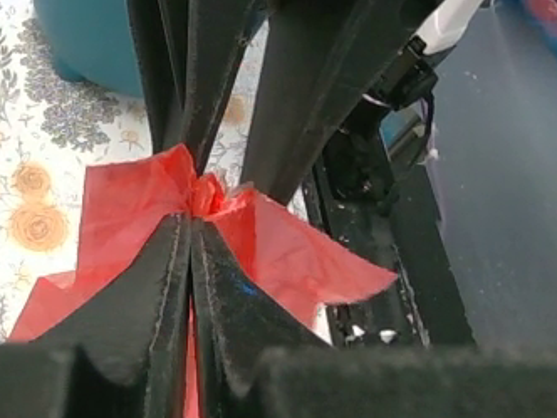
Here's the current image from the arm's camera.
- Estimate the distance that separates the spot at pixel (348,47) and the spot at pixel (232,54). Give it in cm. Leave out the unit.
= 2.8
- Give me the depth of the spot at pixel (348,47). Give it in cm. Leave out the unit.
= 15.5
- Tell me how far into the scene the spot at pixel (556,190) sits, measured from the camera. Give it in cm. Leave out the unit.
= 76.9
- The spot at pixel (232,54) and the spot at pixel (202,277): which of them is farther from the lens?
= spot at pixel (232,54)
